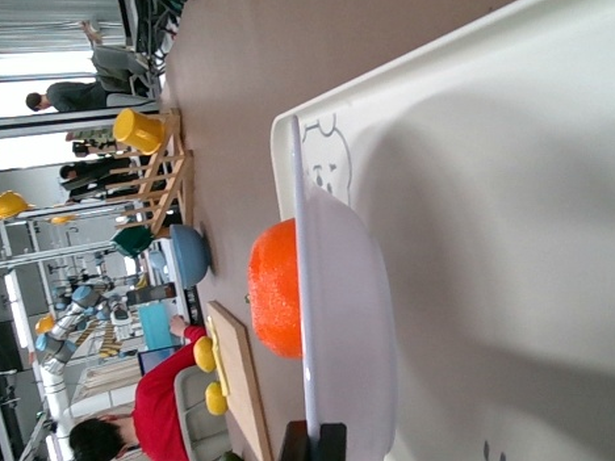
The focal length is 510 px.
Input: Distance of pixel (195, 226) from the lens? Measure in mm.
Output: approx. 1167 millimetres
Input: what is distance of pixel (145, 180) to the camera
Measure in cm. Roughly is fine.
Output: approx. 117 centimetres
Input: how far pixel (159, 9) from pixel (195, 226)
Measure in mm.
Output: approx. 438 millimetres
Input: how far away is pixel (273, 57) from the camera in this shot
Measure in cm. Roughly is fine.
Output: approx. 45 centimetres
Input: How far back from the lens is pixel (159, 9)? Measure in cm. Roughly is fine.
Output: approx. 100 centimetres
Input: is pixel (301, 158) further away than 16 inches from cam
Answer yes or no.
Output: no
